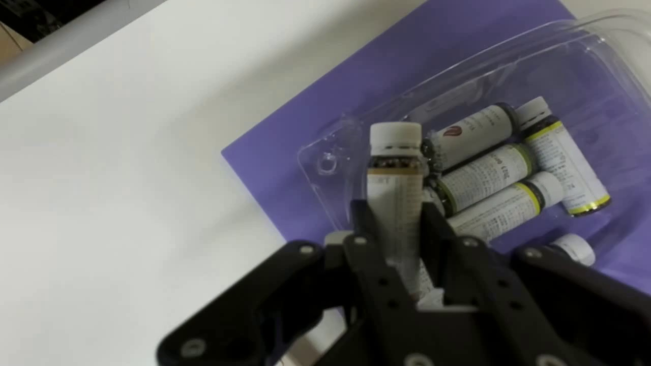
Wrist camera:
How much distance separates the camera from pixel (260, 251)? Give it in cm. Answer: about 24.7 centimetres
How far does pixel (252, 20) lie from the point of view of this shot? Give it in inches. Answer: about 10.7 inches
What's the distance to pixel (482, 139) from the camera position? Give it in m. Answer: about 0.235 metres
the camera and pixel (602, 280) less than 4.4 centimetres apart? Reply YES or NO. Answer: NO
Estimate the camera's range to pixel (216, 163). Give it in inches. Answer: about 10.0 inches
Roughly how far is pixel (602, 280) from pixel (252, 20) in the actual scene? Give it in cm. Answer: about 25.7 centimetres
